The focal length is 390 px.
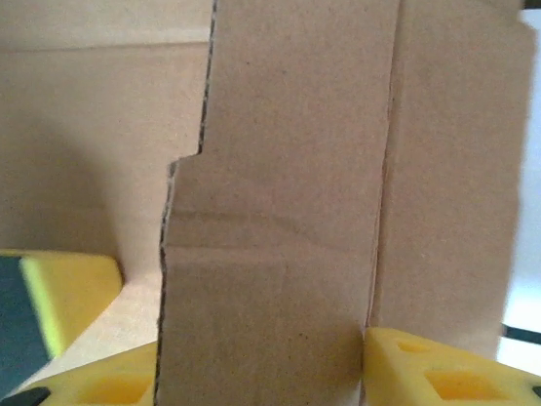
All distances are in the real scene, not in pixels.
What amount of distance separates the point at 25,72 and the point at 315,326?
0.185m

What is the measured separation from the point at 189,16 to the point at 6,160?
0.115m

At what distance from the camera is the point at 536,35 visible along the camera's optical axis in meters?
0.113

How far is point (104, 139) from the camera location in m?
0.168

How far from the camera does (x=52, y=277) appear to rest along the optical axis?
12.9cm

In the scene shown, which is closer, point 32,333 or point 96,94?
point 32,333

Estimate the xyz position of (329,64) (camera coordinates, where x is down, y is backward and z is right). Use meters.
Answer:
(-0.029, -0.081, 0.013)

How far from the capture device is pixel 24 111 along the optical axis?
7.25 inches

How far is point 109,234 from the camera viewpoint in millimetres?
167

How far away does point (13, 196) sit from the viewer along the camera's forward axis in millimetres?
187

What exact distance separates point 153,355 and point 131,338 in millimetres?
98

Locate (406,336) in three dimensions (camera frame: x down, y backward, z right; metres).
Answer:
(0.029, -0.082, 0.030)

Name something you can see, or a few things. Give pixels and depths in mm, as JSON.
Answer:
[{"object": "paper box", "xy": [281, 164], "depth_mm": 74}]

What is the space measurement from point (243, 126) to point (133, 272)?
0.116 m

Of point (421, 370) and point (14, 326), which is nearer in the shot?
point (421, 370)

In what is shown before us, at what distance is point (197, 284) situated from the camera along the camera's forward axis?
61 millimetres

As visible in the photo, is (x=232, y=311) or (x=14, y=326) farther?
(x=14, y=326)

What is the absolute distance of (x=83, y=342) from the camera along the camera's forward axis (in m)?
0.172
